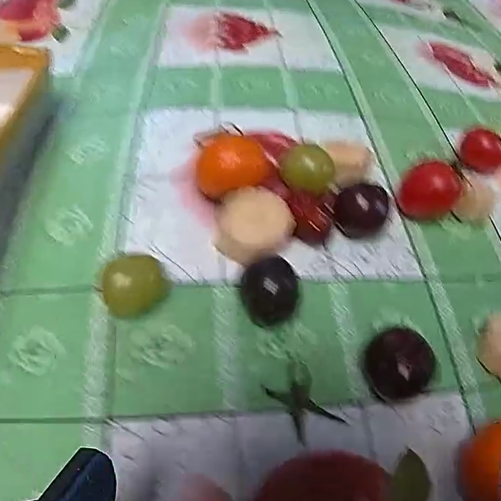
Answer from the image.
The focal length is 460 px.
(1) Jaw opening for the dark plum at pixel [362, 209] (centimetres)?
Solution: approx. 2.7 centimetres
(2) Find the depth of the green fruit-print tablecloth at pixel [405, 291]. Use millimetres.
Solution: approx. 209 millimetres
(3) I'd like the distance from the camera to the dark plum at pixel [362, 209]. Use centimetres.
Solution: approx. 20.4 centimetres
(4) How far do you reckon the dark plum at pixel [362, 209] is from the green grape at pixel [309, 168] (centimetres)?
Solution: approx. 3.5 centimetres
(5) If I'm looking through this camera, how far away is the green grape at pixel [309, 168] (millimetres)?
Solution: approx. 215 millimetres
